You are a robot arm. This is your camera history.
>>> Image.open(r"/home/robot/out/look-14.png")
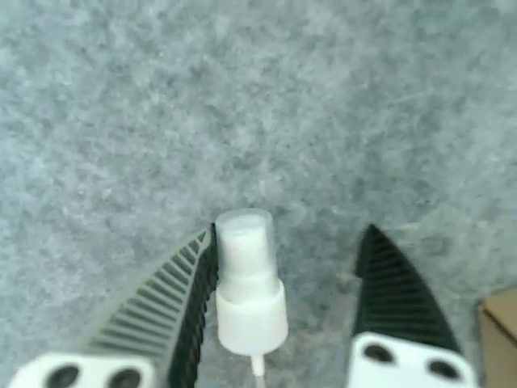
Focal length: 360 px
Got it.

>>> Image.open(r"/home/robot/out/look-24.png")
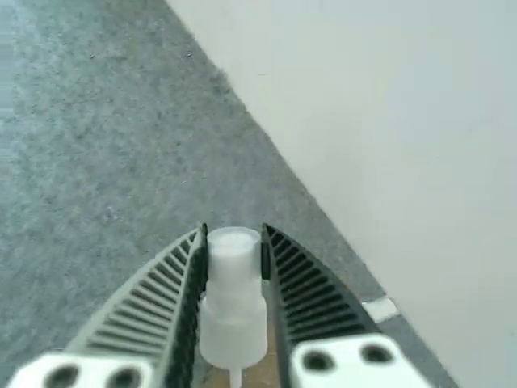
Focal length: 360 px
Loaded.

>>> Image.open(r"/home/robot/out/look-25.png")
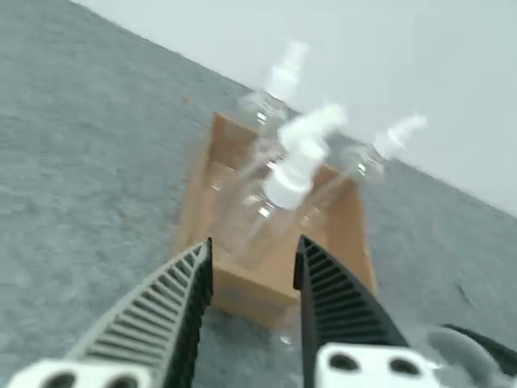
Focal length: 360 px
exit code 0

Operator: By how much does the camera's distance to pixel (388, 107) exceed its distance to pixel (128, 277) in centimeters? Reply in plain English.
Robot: Pixel (388, 107) is 29.9 cm farther back.
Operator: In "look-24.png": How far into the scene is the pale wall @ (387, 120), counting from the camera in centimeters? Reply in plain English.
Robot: Estimated at 45.9 cm.
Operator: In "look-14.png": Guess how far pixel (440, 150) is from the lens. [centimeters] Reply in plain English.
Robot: 12.3 cm.
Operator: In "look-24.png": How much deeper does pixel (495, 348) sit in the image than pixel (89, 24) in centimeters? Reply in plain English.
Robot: Roughly 14.2 cm.
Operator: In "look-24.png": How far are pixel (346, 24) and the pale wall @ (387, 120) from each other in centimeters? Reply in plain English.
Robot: Around 12.6 cm.
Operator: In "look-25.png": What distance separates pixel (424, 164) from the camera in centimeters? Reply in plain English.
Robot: Maybe 62.1 cm.
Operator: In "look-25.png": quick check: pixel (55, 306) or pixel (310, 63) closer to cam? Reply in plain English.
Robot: The closer one is pixel (55, 306).
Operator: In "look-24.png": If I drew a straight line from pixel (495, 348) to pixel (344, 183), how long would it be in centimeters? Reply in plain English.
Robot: About 31.7 cm.
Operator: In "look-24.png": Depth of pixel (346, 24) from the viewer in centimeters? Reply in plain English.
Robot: 43.4 cm from the camera.
